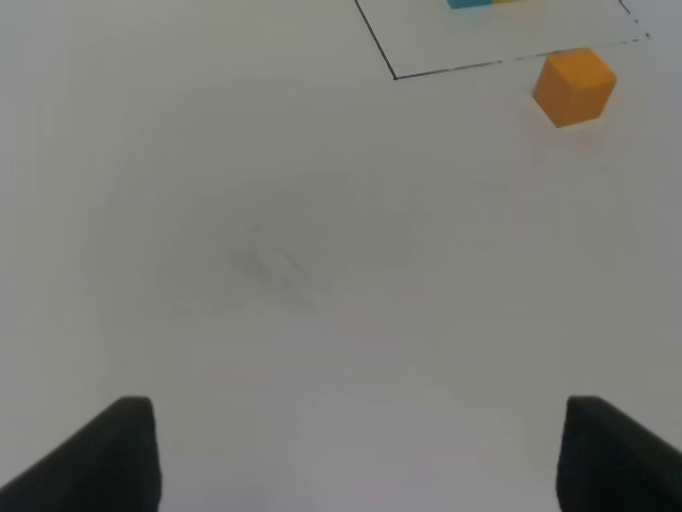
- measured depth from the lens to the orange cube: 470mm
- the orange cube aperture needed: 60mm
